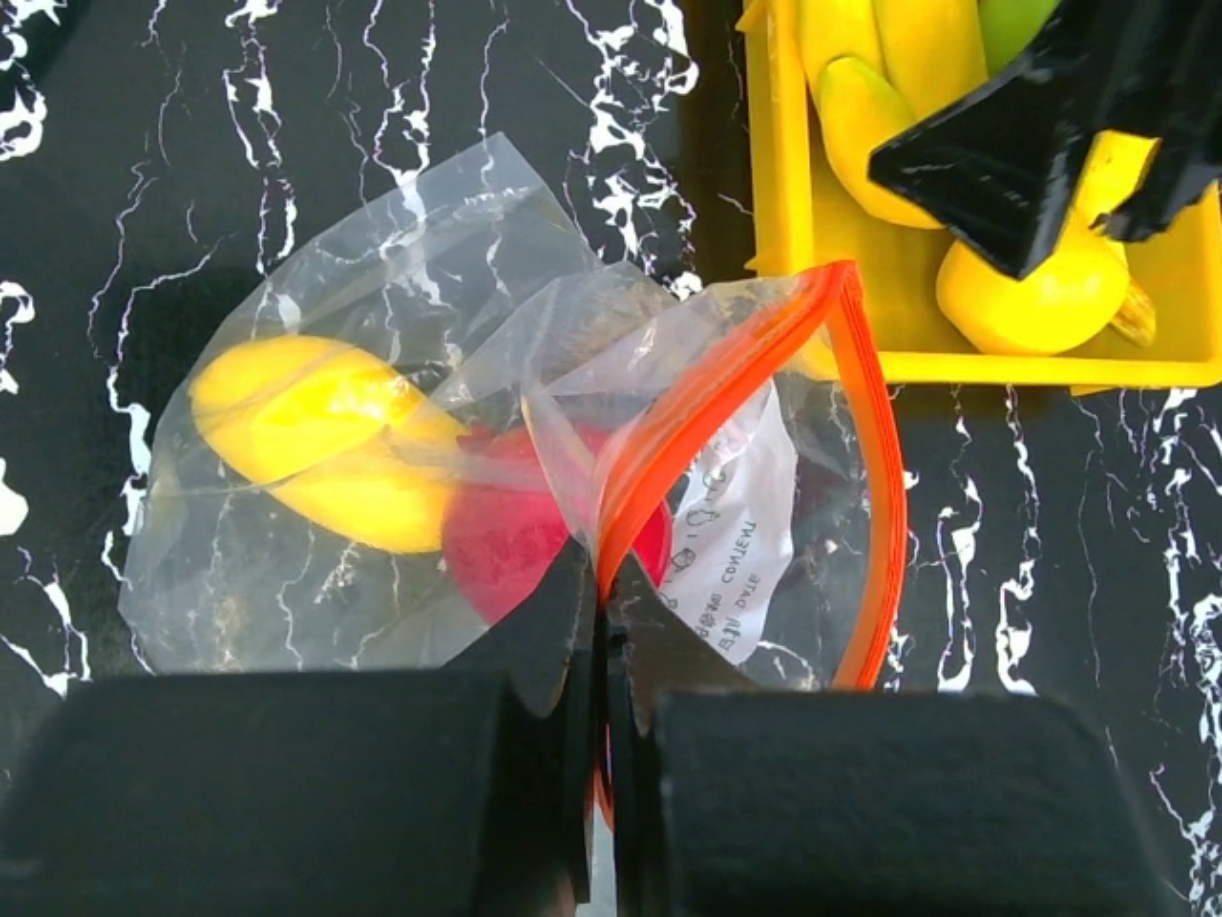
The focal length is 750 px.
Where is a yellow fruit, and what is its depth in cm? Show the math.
Location: (302, 411)
Endpoints: (217, 357), (444, 505)
Span in the image = √((444 - 217)² + (505 - 357)²) = 271 px
Real span ≈ 9.9 cm
Depth = focal length × real span / span in the image = 750 × 9.9 / 271 = 27.4 cm
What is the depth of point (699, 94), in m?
0.37
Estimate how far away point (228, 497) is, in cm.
29.9
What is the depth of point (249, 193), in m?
0.31
